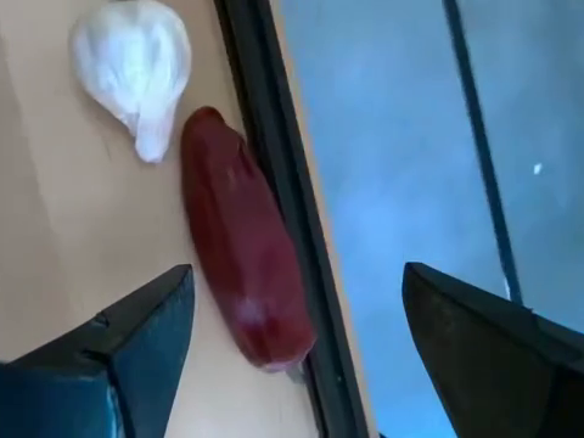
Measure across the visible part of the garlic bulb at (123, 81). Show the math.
Actual span ≈ 4.3 cm
Endpoints: (79, 81), (187, 81)
Span in pixels = 187 - 79 = 108 px
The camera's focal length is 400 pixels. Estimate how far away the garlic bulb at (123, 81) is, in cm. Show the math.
Distance from the camera = focal length · actual span / span in pixels = 400 · 4.3 / 108 = 15.9 cm
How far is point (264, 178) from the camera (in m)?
0.186
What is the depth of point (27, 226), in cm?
17.2
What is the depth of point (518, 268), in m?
1.563
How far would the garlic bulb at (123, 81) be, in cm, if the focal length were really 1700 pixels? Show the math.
Distance from the camera = focal length · actual span / span in pixels = 1700 · 4.3 / 108 = 67.7 cm
